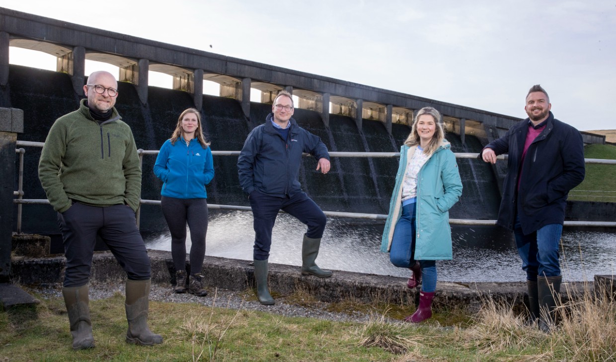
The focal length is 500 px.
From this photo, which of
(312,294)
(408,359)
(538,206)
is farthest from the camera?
(312,294)

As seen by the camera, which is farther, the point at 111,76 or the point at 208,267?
the point at 208,267

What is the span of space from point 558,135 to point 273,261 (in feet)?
22.1

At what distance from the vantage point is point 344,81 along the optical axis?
74.0 ft

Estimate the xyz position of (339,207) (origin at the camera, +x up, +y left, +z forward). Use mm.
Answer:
(-923, -1099, 17719)

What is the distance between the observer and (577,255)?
1164 centimetres

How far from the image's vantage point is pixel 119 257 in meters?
2.64

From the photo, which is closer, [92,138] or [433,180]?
[92,138]

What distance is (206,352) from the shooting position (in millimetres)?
2352

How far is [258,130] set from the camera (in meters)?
3.62

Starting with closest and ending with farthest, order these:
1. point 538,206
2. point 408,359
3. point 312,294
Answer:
point 408,359 → point 538,206 → point 312,294

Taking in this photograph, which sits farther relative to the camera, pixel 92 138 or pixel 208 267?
pixel 208 267

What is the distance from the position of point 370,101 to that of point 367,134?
212 cm

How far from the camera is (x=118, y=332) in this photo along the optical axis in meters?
2.78

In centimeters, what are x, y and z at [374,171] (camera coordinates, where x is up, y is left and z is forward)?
(39, -270, 2022)

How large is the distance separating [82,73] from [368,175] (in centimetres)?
1082

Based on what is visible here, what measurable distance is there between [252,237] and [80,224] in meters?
9.11

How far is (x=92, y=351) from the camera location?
2.43m

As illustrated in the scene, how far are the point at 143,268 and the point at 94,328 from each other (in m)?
0.55

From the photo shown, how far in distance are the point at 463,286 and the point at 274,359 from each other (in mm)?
1735

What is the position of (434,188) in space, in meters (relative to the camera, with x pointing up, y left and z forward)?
(-0.05, -0.80, 3.16)

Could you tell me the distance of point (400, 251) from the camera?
10.5 feet

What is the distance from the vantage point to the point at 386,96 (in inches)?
972
